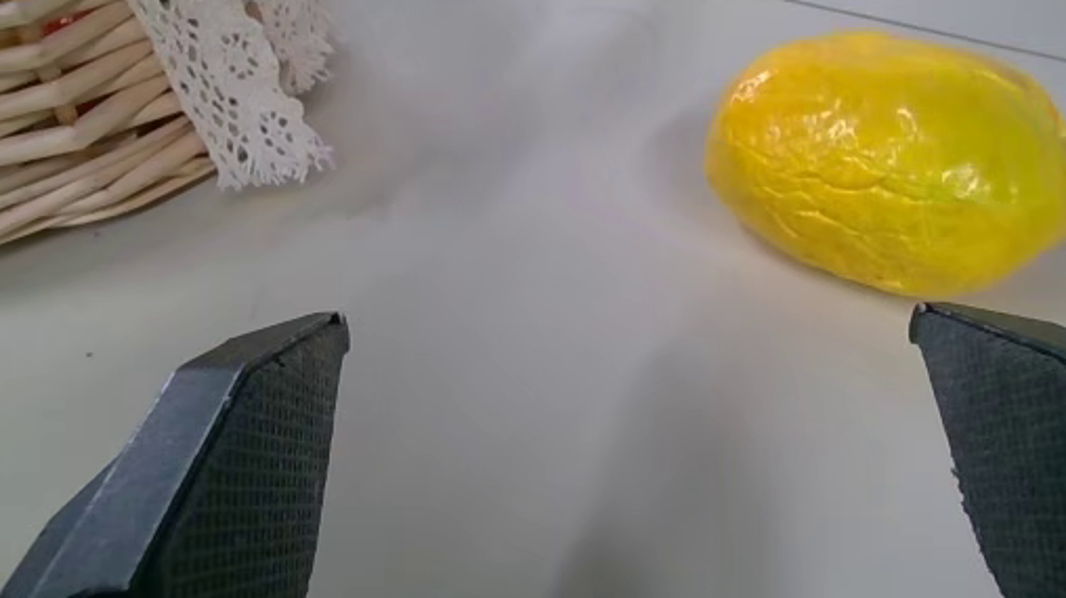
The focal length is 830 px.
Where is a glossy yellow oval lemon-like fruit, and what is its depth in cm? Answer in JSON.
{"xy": [907, 166], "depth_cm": 15.9}
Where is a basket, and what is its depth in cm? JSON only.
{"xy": [40, 120], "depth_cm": 18.0}
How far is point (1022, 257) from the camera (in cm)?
16.4
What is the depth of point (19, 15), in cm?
16.8
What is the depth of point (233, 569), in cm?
6.8
